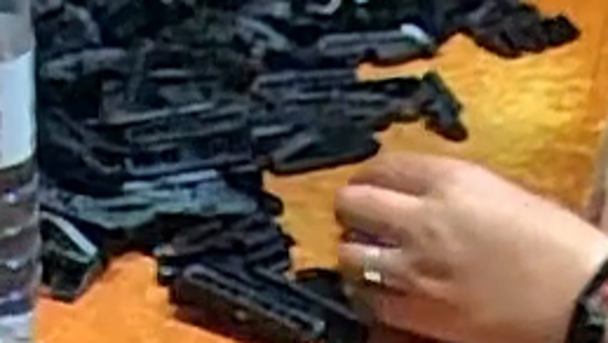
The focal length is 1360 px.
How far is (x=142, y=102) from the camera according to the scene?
0.852 m

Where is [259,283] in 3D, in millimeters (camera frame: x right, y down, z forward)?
(-22, 56, 684)

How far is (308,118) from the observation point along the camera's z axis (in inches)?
34.58

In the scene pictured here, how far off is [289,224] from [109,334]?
155 mm

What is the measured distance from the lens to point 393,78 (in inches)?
37.75

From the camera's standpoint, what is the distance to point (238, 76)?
92.5cm

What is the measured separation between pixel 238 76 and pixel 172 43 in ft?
0.177

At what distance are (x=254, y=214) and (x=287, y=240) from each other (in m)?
0.027

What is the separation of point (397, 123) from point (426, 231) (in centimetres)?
27.9

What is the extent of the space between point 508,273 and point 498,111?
0.332 m

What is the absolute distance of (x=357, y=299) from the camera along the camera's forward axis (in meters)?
0.660

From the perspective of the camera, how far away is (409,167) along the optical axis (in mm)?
643

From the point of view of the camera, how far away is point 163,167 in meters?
0.767

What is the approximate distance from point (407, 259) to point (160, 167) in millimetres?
192

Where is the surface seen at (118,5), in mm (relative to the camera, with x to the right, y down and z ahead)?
(-128, -114, 938)

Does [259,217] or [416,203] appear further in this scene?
[259,217]

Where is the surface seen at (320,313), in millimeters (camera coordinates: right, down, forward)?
(8, 69, 665)

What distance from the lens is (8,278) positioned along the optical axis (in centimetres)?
63.6

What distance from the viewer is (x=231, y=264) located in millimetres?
696
